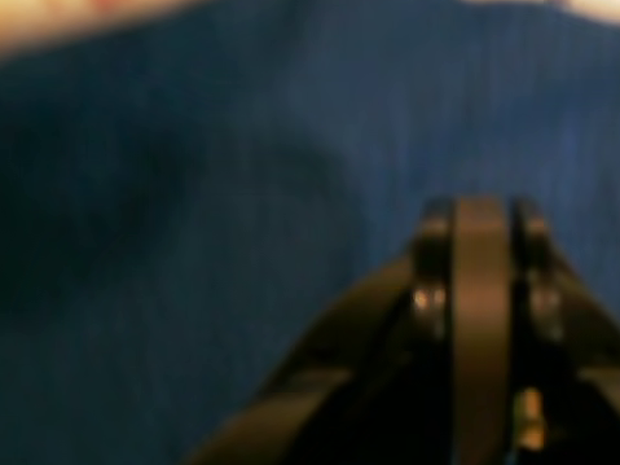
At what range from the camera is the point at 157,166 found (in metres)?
0.17

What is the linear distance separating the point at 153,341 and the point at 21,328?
27 mm

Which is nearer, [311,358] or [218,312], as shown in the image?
[311,358]

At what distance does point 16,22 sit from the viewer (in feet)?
0.59

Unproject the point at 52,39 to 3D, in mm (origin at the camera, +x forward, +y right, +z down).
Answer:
(178, -55, -43)

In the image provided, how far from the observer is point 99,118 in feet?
0.56

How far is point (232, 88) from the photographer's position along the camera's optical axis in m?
0.17

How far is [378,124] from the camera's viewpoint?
0.16 meters

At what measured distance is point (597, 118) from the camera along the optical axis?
15.5cm

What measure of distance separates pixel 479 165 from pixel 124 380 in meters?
0.09

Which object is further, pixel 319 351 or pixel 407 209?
pixel 407 209

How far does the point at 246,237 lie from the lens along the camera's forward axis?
158 mm

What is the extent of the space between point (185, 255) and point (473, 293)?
3.15 inches

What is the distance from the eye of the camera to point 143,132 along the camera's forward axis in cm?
16.8

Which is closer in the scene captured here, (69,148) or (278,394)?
(278,394)

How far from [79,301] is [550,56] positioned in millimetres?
117

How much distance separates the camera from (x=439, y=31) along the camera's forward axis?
0.17 metres

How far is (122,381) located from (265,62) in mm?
76

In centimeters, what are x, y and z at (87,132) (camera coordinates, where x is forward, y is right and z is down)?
(17.0, -4.6, -2.1)

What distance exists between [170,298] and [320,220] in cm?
3.5

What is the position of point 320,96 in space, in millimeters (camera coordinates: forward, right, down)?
(165, 3, -31)
